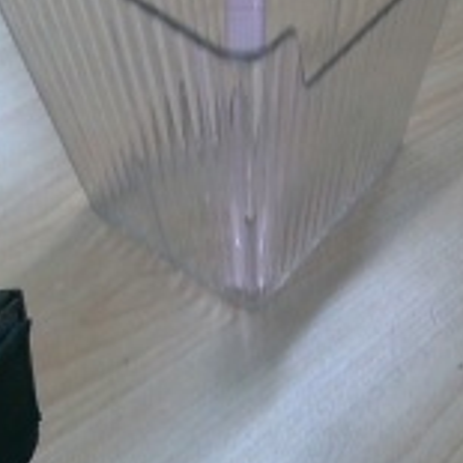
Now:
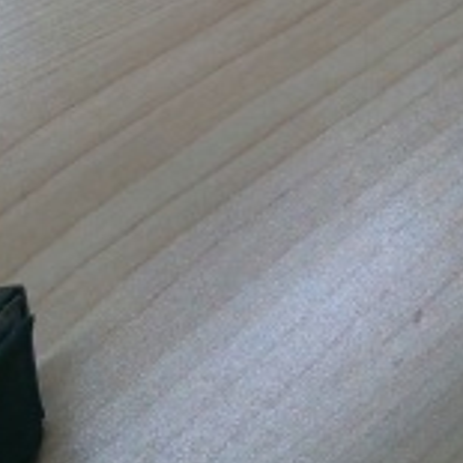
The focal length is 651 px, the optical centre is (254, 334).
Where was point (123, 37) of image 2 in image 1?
out of view
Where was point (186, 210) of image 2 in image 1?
out of view
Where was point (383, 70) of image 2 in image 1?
out of view
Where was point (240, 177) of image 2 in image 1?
out of view
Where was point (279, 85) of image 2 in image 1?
out of view
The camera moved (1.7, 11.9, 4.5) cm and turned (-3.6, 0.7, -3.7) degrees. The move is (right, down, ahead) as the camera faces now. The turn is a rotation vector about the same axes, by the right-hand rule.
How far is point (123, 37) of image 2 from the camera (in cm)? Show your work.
Same point in image 1: out of view, so can't triangulate
Depth ≈ 13.9 cm
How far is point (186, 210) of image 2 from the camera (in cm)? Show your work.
Same point in image 1: out of view, so can't triangulate
Depth ≈ 12.1 cm
